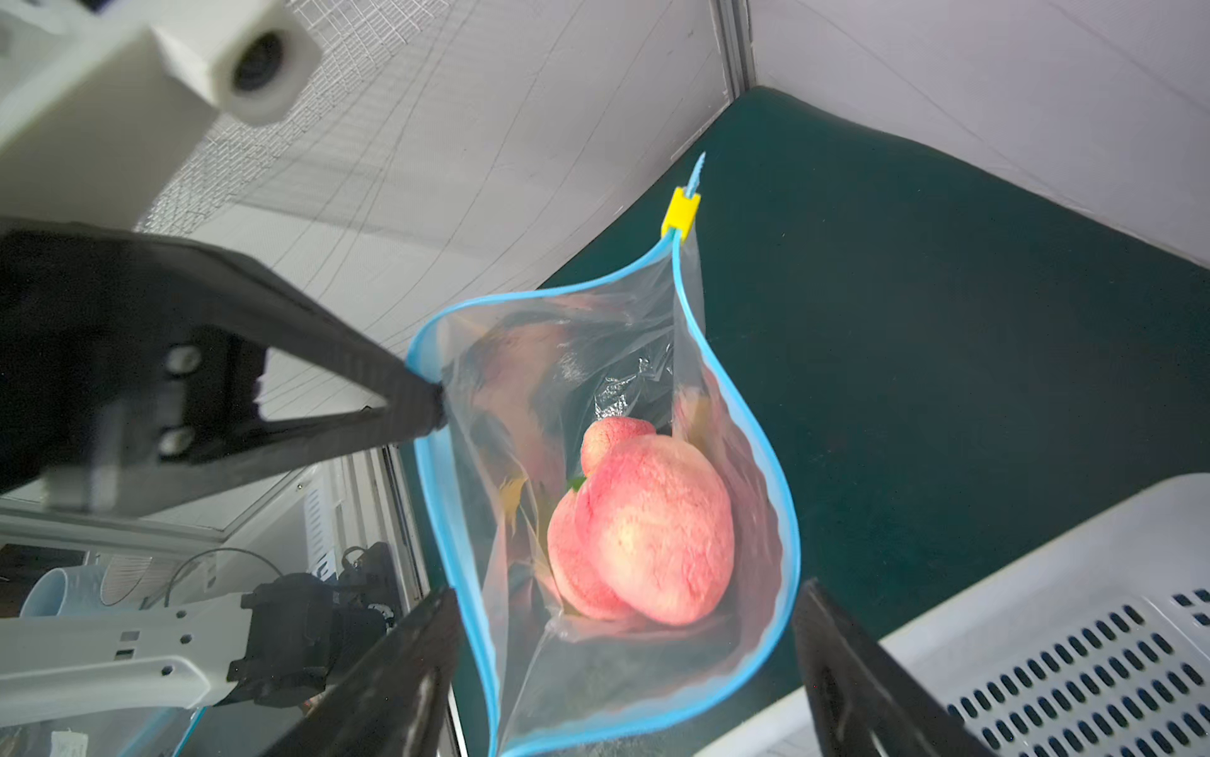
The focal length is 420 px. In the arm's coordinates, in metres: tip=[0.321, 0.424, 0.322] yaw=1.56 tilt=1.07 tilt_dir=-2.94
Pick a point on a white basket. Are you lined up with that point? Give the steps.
White basket: at (1065, 660)
Where the gripper would land, going straight down: (755, 649)
Gap right in the image ≈ 0.192 m
Gap up in the image ≈ -0.007 m
Image right, in the arm's axes = (cos(yaw), sin(yaw)) = (cos(1.56), sin(1.56)) = (0.011, 1.000)
Image up, in the arm's axes = (-sin(yaw), cos(yaw)) = (-1.000, 0.011)
Move = gap right × image right + gap up × image up = 0.192 × (0.011, 1.000) + (-0.007) × (-1.000, 0.011) = (0.009, 0.192) m
New position = tip + move = (0.321, 0.424) + (0.009, 0.192) = (0.330, 0.616) m
Length of the move = √(0.009² + 0.192²) = 0.192 m
Lined up (within 0.02 m)? 0.192 ≥ 0.02, so no
